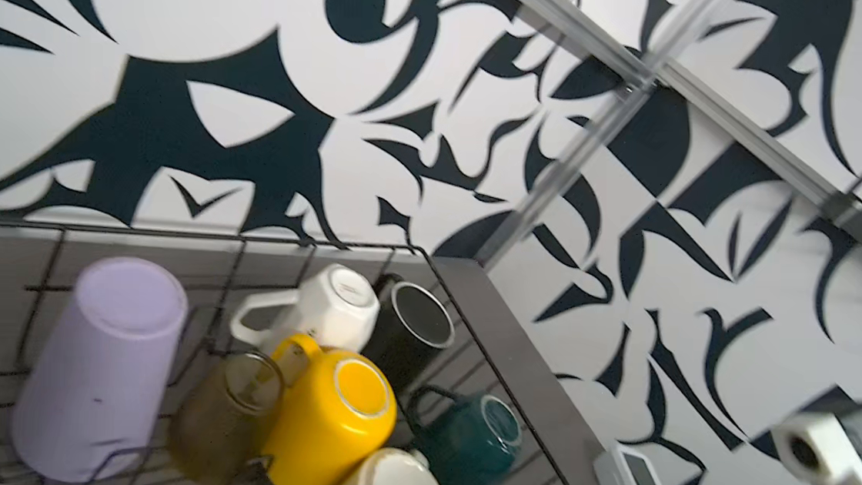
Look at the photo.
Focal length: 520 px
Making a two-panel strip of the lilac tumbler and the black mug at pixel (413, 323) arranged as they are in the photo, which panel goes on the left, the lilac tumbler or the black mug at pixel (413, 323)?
The lilac tumbler
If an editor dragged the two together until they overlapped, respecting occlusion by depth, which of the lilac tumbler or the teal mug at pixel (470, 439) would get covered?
The teal mug
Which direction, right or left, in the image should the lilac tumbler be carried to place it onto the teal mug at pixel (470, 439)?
Right
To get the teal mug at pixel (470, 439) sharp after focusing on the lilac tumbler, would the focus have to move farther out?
Yes
